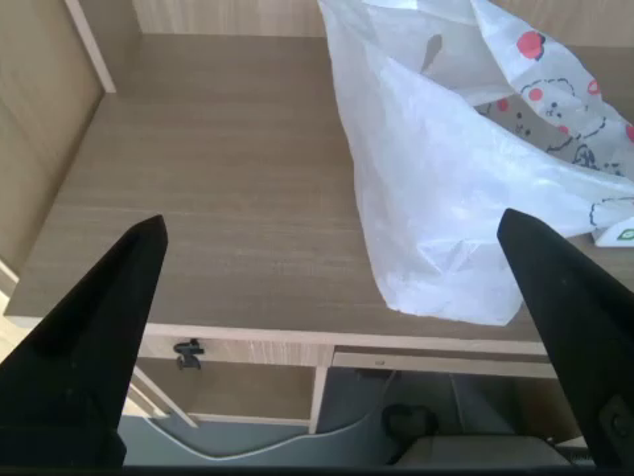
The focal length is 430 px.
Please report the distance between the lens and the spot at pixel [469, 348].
The spot at pixel [469, 348] has a depth from the camera of 41.9 cm.

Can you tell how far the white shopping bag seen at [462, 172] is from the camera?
The white shopping bag seen at [462, 172] has a depth from the camera of 29.5 cm.

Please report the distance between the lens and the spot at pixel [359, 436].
By my estimate, the spot at pixel [359, 436] is 100.9 cm from the camera.

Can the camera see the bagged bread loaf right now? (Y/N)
N

